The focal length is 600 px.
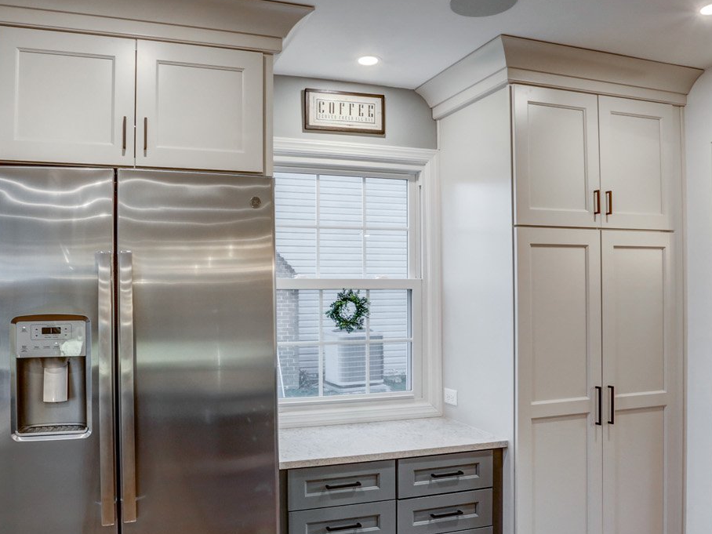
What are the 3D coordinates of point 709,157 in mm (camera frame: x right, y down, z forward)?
(1646, -509, 2968)

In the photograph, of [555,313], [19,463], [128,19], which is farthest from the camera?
[555,313]

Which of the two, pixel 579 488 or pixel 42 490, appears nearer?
pixel 42 490

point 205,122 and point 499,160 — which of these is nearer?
point 205,122

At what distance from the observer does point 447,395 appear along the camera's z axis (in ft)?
10.4

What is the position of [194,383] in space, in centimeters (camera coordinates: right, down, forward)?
(-53, 38, 194)

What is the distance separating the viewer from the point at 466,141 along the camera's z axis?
9.90ft

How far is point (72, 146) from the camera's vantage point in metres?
2.02

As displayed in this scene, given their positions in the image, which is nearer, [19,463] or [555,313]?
[19,463]

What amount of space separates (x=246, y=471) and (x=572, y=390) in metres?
1.57

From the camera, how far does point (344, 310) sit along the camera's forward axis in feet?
10.3

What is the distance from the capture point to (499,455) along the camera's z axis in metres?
2.74

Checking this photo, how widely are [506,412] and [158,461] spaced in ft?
5.06

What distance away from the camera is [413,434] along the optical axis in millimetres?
2830

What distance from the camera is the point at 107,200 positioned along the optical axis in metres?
1.87

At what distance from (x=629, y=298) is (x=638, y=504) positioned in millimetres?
977

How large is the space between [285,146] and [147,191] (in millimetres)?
1123

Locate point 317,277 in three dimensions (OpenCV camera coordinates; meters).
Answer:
(-0.20, 0.06, 3.08)

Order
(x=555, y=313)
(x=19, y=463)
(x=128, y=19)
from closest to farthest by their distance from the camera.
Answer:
1. (x=19, y=463)
2. (x=128, y=19)
3. (x=555, y=313)

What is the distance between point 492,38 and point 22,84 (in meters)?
1.83

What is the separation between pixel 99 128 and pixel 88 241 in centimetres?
45

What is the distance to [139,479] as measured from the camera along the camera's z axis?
1.86 meters

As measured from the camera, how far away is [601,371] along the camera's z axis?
2.84m
